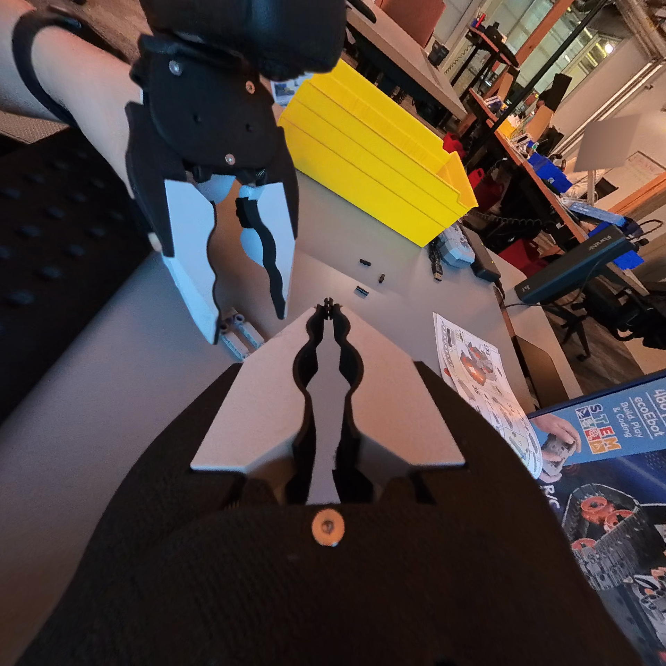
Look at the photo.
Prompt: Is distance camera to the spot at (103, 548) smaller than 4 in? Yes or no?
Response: yes

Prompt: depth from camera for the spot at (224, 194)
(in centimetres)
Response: 20.6 cm

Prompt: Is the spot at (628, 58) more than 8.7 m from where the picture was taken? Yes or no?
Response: no

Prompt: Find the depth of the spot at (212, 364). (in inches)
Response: 8.0 in

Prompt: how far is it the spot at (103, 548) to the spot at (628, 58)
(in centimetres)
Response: 845.4 cm

